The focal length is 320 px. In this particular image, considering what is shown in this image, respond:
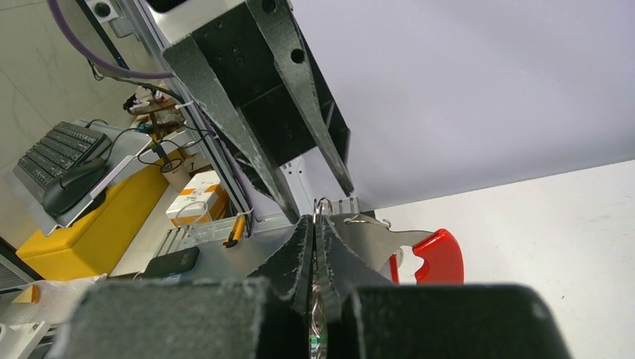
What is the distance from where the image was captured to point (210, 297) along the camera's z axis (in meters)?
0.032

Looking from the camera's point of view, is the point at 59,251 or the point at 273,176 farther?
the point at 59,251

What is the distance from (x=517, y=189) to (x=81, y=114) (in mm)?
3117

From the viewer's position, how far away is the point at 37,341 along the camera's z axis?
0.728 meters

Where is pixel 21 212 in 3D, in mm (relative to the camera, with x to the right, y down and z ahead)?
(-1948, 202, 2100)

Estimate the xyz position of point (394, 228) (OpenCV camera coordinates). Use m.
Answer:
(0.173, 0.105, 0.733)

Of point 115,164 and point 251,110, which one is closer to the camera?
point 251,110

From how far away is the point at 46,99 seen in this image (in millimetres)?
2383

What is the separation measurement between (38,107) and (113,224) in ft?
3.317

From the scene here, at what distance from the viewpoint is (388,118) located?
723 millimetres

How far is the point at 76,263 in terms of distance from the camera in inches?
79.93

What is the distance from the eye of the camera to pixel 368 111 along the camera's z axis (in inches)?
28.19

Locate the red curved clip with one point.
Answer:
(439,258)

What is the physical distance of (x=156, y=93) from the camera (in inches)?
99.83

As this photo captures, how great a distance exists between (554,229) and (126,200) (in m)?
2.640

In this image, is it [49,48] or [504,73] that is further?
[49,48]

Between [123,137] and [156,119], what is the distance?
242.7cm

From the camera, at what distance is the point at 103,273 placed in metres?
2.142
